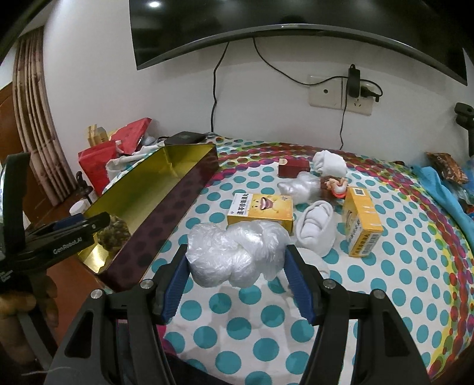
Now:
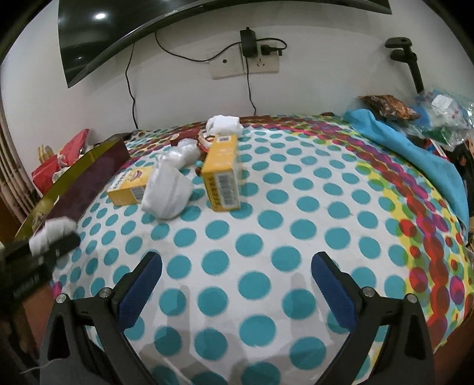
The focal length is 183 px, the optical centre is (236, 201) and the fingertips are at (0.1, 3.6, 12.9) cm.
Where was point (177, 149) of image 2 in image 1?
[301, 182]
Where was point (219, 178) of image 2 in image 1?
[372, 235]
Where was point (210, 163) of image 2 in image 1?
[365, 221]
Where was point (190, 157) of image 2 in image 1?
[314, 194]
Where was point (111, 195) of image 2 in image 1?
[232, 219]
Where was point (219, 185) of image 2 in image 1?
[369, 240]
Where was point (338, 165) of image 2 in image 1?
[418, 224]
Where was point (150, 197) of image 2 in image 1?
[319, 239]
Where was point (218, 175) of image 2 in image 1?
[372, 234]
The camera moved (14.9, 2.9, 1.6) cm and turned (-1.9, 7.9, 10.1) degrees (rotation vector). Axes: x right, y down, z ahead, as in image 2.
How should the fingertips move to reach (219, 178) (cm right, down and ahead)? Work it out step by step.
Same point in image 1: (372, 235)
Lens distortion: too large to triangulate
Depth by eye ≈ 16.6 cm
Right of the camera = (x - centre x) · depth / focal length = (219 - 236) · 16.6 / 183 = -1.5 cm
Down from the camera = (y - centre y) · depth / focal length = (178 - 201) · 16.6 / 183 = -2.1 cm
From the fingertips = (right, down, depth) - fingertips = (-1.5, -2.1, 16.6) - (0.1, 3.6, 12.9) = (-1.6, -5.7, 3.7) cm
If I closed now, would that point be between the fingertips? no
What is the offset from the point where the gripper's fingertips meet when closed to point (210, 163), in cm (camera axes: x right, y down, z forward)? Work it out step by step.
Same point in image 1: (365, 221)
Lens distortion: too large to triangulate
Depth by eye ≈ 17.2 cm
Right of the camera = (x - centre x) · depth / focal length = (210 - 236) · 17.2 / 183 = -2.4 cm
Down from the camera = (y - centre y) · depth / focal length = (163 - 201) · 17.2 / 183 = -3.6 cm
From the fingertips = (right, down, depth) - fingertips = (-2.4, -3.6, 17.2) - (0.1, 3.6, 12.9) = (-2.5, -7.2, 4.3) cm
If I closed now, would that point be between the fingertips? no
